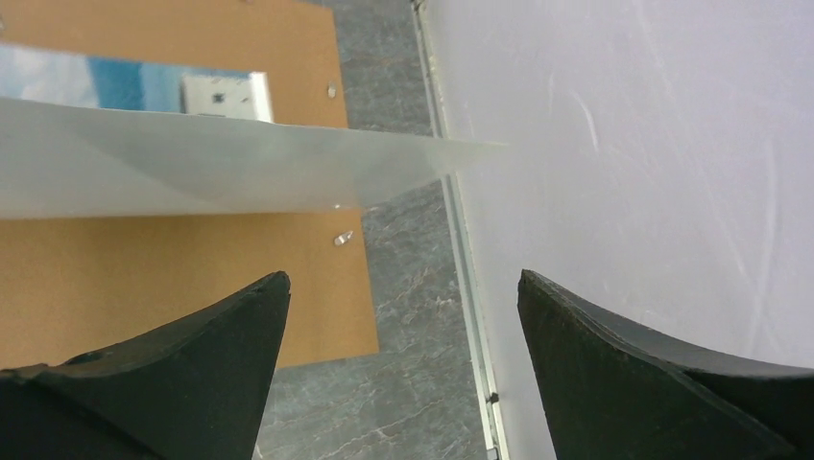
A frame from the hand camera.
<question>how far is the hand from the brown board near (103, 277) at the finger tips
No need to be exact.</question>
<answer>27 centimeters</answer>
